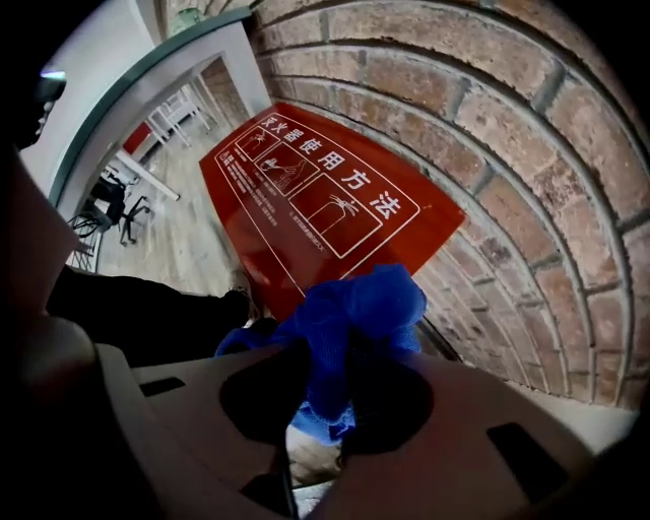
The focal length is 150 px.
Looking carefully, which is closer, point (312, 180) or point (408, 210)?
point (408, 210)

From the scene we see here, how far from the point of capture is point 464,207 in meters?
0.157

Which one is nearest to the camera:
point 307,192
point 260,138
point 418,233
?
point 418,233

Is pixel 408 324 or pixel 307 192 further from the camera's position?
pixel 307 192

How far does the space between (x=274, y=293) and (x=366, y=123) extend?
262 mm

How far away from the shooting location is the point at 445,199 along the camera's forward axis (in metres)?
0.119

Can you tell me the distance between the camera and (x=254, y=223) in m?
0.146

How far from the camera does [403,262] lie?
114 millimetres

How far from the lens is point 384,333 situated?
86 mm

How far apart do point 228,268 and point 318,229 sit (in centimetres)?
83.1

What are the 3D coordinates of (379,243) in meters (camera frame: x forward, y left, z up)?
(0.121, -0.041, 0.014)

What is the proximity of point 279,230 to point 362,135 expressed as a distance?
146mm

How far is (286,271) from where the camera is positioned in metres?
0.127

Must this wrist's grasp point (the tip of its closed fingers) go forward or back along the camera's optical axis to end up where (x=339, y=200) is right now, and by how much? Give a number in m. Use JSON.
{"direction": "forward", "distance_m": 0.029}

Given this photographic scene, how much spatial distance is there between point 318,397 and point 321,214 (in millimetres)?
141

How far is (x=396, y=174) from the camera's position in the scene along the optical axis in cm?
13.2

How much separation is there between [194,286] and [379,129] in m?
1.109

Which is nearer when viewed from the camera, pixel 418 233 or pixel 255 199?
pixel 418 233

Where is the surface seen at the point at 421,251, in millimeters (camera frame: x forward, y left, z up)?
(113, -76, 8)

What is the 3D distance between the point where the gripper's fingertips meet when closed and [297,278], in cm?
4.6

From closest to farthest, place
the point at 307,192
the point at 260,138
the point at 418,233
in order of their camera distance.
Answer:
the point at 418,233
the point at 307,192
the point at 260,138

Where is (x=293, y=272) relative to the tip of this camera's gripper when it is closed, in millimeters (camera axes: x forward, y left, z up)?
(20, 22, 43)

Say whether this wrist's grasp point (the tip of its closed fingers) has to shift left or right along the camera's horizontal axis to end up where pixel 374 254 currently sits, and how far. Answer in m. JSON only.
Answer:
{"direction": "right", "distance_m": 0.044}

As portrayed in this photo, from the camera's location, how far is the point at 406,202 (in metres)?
0.125

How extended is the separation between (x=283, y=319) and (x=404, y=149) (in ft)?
0.824

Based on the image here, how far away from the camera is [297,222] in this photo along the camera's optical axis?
137 mm

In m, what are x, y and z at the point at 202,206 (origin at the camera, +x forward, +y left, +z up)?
(0.916, 0.921, 0.401)
